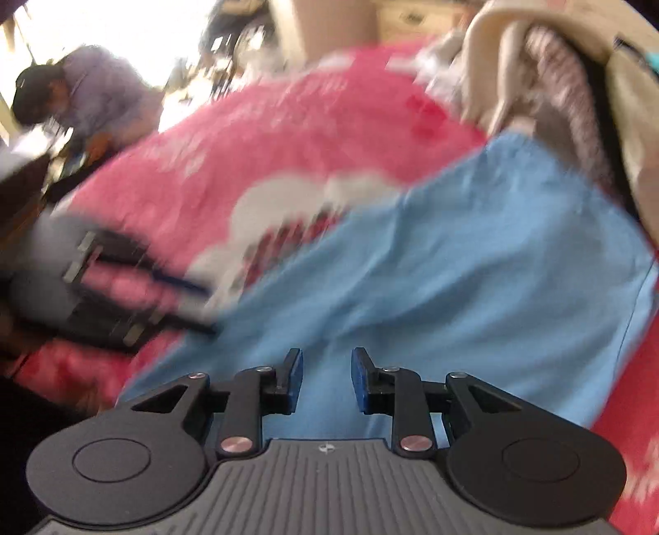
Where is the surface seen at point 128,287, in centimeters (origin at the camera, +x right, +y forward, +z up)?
(-19.9, 26.0, -0.5)

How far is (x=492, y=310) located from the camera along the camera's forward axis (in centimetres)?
17.6

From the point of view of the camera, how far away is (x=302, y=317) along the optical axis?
8.09 inches

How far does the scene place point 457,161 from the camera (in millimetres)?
281

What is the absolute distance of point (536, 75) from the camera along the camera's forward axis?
0.712 feet

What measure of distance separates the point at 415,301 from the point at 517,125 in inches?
10.30

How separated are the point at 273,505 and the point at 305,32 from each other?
166.3 cm

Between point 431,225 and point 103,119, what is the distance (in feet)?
3.670

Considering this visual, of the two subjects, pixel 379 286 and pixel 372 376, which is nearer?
pixel 372 376

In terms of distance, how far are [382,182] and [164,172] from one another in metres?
0.282

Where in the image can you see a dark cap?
(36, 90)

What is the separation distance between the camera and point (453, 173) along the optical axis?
261 mm

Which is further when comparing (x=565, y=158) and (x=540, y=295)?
(x=565, y=158)

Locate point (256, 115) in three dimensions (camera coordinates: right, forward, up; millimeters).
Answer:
(-101, 379, 235)

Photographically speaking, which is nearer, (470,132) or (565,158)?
(565,158)

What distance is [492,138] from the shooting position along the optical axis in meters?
0.290

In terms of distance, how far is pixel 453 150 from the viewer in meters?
0.293

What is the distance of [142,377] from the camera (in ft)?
0.646
